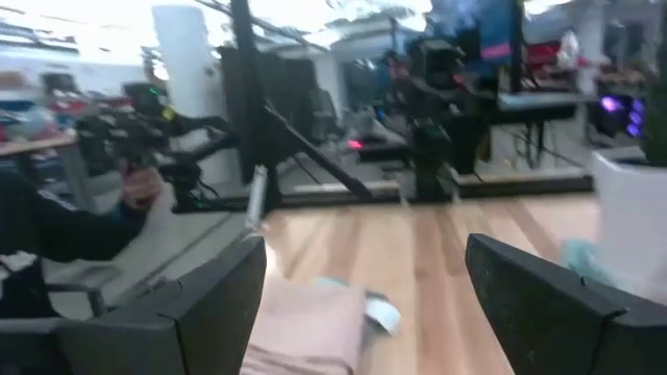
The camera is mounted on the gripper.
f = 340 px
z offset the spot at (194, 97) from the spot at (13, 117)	1.38m
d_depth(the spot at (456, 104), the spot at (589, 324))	0.48m
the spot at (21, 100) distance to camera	3.18m
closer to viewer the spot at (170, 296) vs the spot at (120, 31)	the spot at (170, 296)
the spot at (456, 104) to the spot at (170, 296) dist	0.55m
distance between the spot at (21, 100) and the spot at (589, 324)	4.43m
